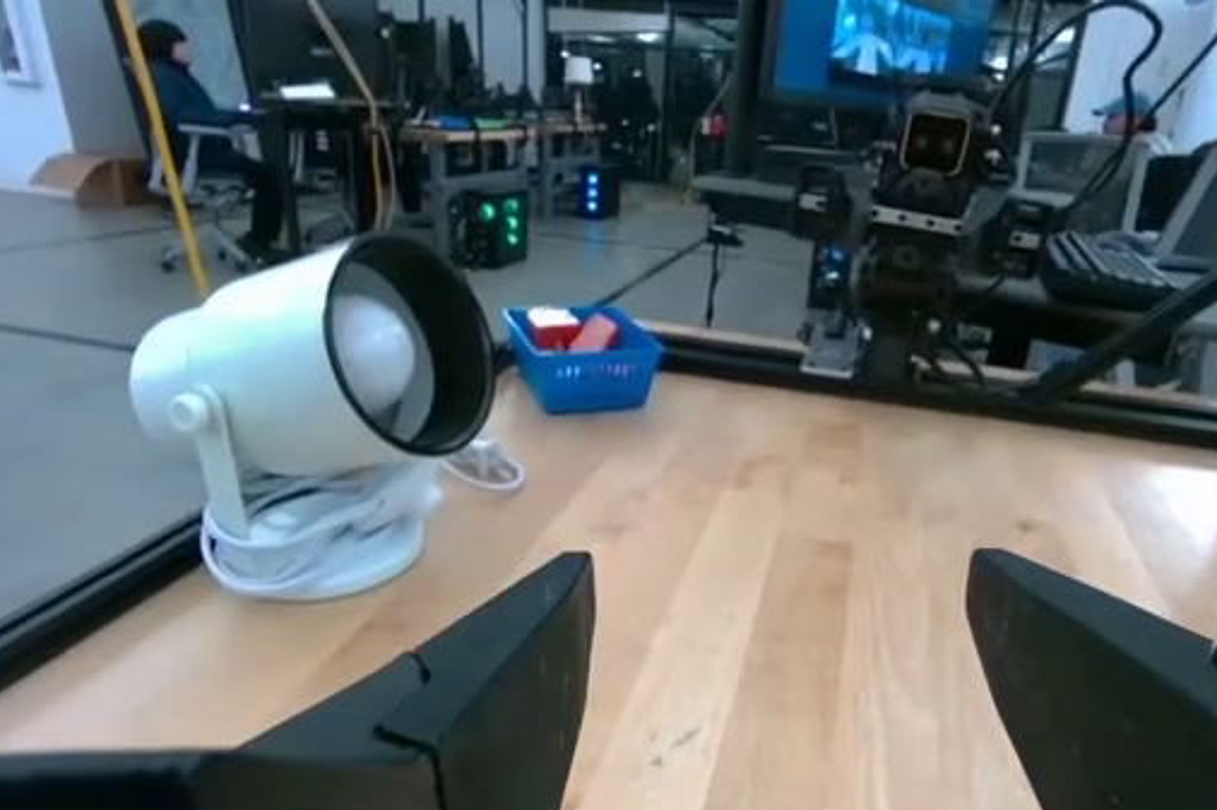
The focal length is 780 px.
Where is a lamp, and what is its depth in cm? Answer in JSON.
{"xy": [323, 383], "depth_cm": 32.6}
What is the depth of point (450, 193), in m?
4.530
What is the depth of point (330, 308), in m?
0.330
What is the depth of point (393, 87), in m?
4.184
